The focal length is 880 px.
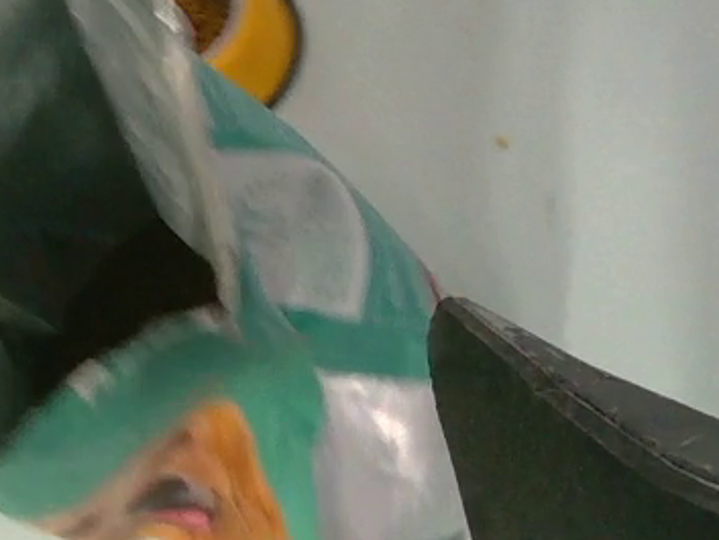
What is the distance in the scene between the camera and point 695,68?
2.025 ft

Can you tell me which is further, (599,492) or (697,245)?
(697,245)

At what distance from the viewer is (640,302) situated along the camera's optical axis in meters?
0.547

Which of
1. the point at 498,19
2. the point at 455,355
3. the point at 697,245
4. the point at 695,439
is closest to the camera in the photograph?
the point at 695,439

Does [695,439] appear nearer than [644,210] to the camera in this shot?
Yes

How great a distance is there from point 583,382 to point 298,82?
1.846 feet

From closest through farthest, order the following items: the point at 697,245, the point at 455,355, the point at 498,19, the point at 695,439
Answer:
the point at 695,439 < the point at 455,355 < the point at 697,245 < the point at 498,19

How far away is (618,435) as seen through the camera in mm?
96

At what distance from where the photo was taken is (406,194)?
23.47 inches

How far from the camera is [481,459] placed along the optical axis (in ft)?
0.433

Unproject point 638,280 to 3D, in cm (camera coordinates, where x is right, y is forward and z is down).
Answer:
(15.8, 55.3, 0.5)

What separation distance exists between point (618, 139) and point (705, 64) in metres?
0.081

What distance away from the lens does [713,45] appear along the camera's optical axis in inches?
24.54

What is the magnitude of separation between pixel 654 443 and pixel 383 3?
2.040 ft

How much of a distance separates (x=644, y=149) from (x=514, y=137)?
78 millimetres

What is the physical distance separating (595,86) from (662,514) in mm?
566

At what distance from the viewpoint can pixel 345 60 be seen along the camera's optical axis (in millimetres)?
653

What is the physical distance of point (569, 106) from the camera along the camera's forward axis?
614mm

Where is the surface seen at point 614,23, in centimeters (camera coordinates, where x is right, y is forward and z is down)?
(17.2, 64.0, -17.2)

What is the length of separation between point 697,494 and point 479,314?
59mm

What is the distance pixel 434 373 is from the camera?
15.3 centimetres

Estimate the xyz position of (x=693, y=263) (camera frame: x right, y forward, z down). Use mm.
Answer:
(188, 554, -5)
